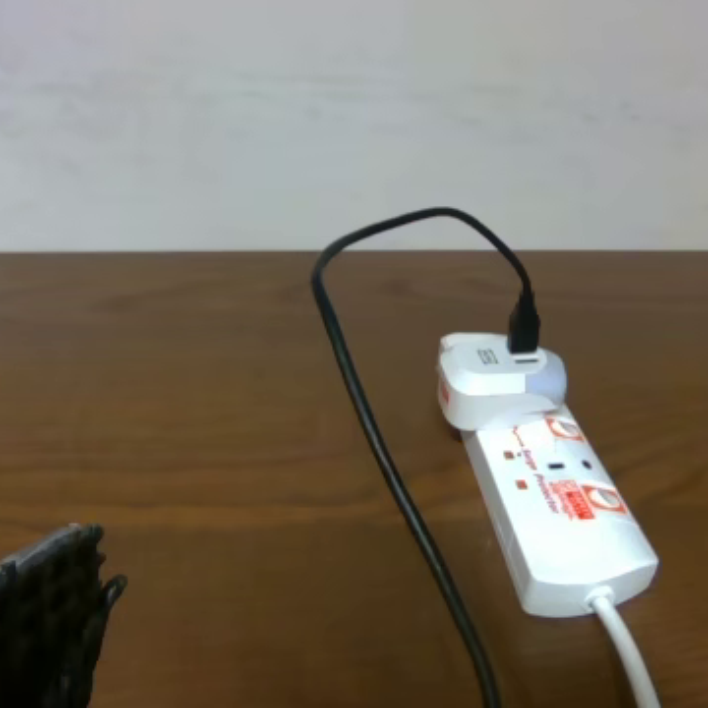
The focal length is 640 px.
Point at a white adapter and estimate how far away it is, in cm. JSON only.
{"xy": [579, 553], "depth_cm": 28.0}
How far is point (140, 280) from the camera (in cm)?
54.3
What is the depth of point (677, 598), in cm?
29.1
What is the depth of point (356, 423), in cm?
38.5
